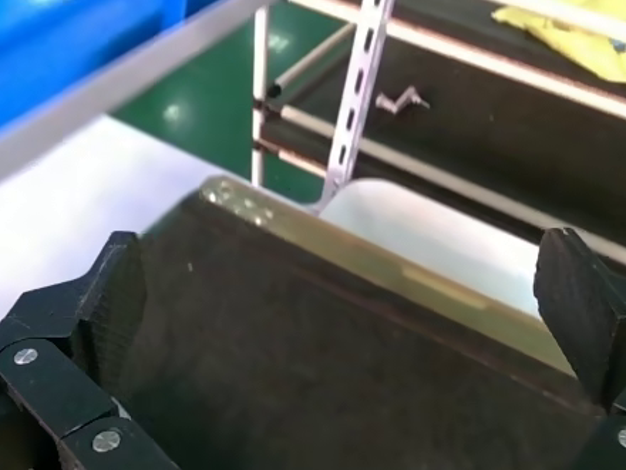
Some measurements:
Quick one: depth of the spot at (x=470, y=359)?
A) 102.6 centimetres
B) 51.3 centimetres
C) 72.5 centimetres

B) 51.3 centimetres

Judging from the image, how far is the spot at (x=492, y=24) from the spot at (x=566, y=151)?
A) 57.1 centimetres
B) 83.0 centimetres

A) 57.1 centimetres

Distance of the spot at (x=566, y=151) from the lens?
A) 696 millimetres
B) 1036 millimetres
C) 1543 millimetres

C) 1543 millimetres

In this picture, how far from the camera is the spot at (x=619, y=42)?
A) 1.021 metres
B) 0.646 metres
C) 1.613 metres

A) 1.021 metres

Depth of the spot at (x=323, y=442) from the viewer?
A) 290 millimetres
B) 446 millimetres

B) 446 millimetres

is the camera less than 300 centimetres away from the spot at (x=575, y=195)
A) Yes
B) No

A) Yes

